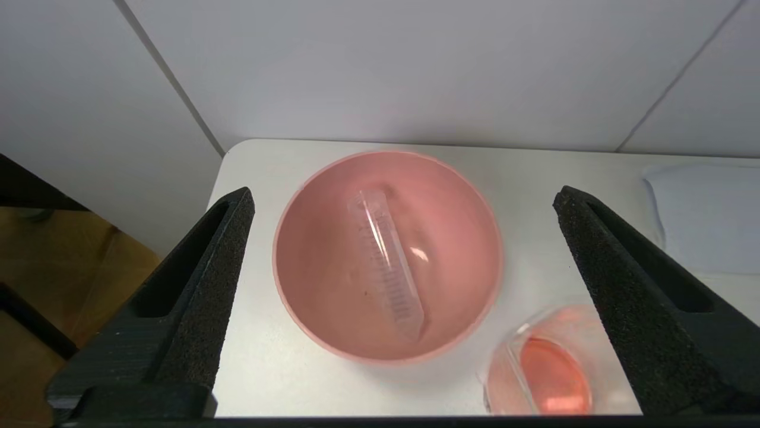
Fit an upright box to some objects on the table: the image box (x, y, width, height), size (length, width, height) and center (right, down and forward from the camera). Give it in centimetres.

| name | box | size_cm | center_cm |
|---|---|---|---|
| pink bowl | [273, 152, 230, 212] | [14.8, 14.4, 7.5] | [0.6, 3.5, 29.0] |

